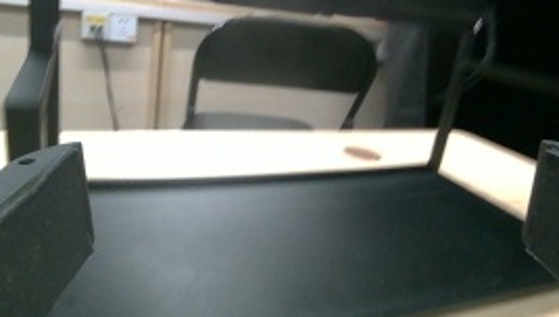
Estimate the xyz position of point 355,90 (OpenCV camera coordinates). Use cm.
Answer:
(19.1, -17.2, 114.5)

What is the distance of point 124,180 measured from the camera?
36.1 centimetres

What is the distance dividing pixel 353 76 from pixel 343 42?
100mm

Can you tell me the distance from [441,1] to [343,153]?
0.218m

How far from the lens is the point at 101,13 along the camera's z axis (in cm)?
138.1

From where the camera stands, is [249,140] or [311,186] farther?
[249,140]

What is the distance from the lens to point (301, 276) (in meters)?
0.291

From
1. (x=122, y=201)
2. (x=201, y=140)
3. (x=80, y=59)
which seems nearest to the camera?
(x=122, y=201)

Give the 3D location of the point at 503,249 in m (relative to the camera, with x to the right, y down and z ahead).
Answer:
(0.174, 0.070, 0.363)

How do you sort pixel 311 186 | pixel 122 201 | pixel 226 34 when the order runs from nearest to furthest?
pixel 122 201
pixel 311 186
pixel 226 34

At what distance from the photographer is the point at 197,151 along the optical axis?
488mm

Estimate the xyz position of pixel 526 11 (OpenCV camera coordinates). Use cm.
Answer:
(78.3, -46.8, 143.2)

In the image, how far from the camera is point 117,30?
142.2cm

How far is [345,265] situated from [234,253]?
2.92 inches

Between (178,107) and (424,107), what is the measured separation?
35.34 inches

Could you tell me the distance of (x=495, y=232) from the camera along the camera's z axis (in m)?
0.389

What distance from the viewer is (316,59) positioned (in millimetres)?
1055

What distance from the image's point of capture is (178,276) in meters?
0.272

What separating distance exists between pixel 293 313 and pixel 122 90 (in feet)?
4.611

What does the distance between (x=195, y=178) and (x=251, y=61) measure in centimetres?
67.8

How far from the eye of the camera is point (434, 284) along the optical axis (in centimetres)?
30.6

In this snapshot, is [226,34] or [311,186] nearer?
[311,186]

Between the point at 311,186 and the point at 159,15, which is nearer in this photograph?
the point at 311,186
